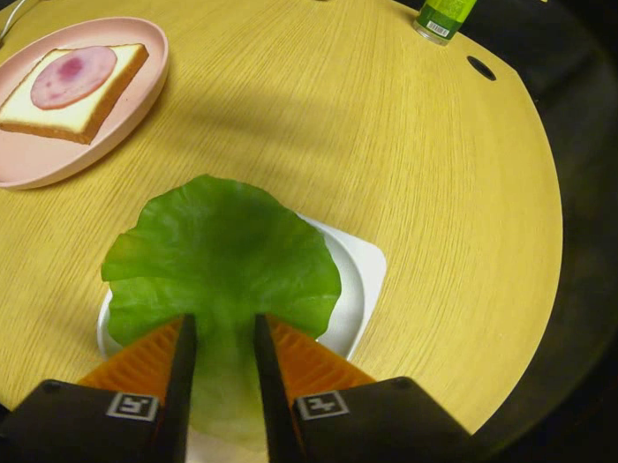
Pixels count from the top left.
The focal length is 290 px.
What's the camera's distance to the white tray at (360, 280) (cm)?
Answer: Maybe 16.7 cm.
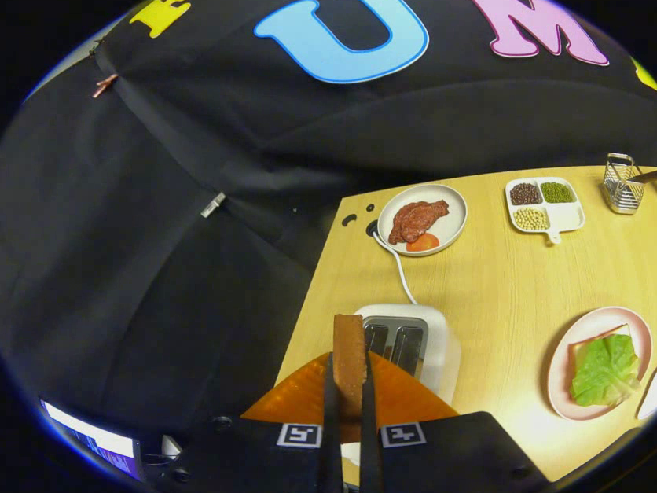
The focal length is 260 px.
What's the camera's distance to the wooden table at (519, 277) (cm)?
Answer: Maybe 34.8 cm.
